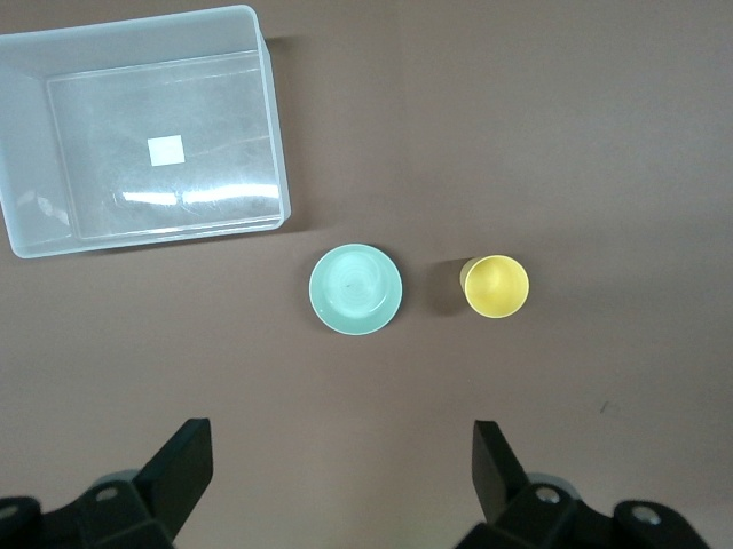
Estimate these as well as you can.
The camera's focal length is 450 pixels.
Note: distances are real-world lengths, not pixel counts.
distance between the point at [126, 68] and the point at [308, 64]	23.5 cm.
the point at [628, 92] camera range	57.2 cm.
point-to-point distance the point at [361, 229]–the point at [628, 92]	39.1 cm.
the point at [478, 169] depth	58.9 cm.
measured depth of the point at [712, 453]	65.1 cm.
